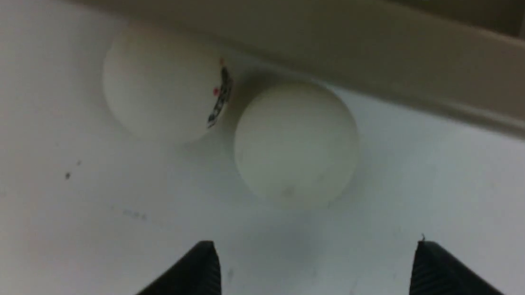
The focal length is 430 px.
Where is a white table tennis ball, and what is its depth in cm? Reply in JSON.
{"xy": [167, 81], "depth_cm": 12.6}
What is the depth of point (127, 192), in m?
0.157
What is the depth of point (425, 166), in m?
0.154
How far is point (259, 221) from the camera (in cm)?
15.4
